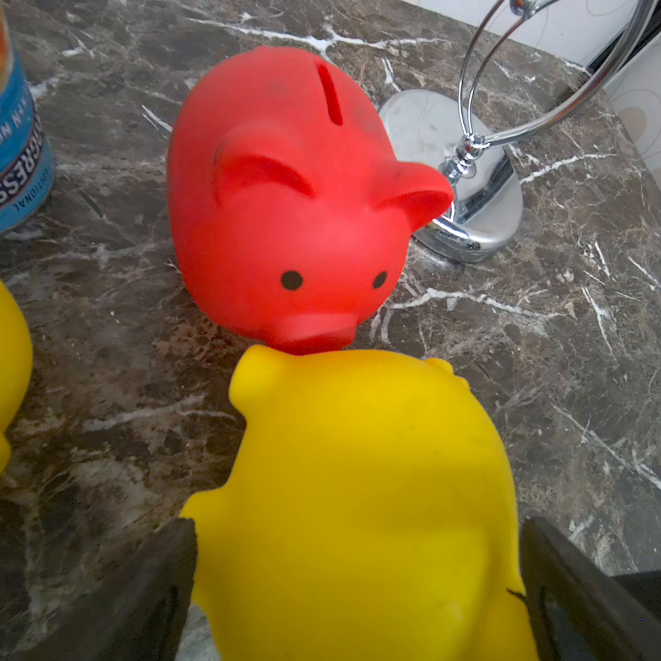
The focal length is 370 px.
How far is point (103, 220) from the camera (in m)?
0.185
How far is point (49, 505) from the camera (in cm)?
14.1
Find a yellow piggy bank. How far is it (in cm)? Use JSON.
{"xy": [357, 526], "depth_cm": 8.9}
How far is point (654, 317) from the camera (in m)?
0.393
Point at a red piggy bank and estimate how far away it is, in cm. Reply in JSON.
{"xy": [299, 207], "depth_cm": 11.9}
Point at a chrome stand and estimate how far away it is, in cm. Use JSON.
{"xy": [438, 136], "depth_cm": 29.5}
